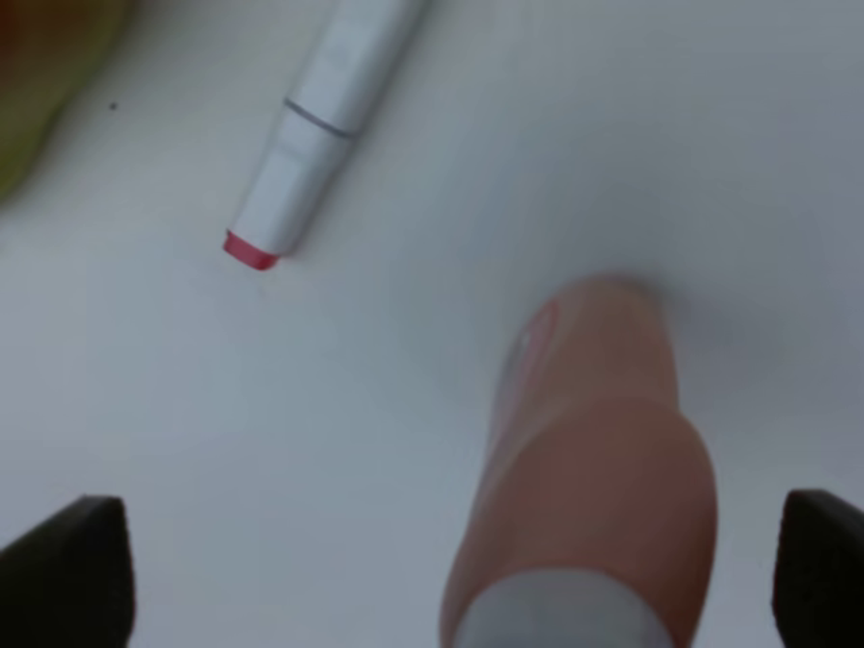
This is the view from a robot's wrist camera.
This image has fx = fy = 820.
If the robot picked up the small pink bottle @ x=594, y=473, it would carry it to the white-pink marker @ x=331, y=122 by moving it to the left in the frame.
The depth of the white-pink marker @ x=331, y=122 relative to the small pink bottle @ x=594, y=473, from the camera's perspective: farther.
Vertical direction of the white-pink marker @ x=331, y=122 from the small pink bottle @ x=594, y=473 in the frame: up
